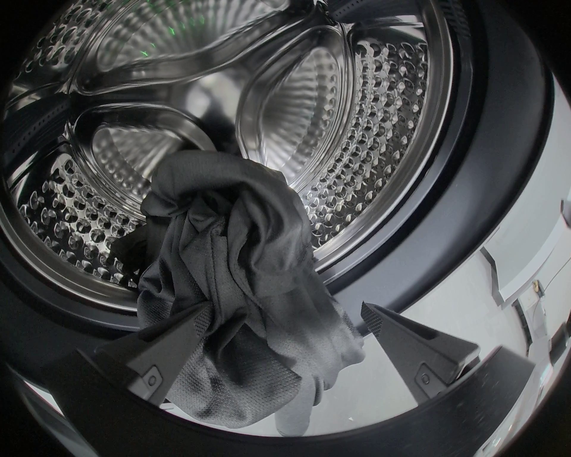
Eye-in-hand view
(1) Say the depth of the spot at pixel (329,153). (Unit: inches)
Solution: It's about 12.7 inches away.
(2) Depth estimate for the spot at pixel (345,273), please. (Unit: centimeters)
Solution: Roughly 14.2 centimeters from the viewpoint.
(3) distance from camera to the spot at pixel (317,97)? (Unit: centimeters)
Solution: Depth: 24.2 centimeters.
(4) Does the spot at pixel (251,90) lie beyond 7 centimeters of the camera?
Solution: yes
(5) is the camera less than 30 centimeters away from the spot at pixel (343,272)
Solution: yes
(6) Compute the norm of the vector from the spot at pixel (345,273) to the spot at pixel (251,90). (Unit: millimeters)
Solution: It comes to 264 millimeters.
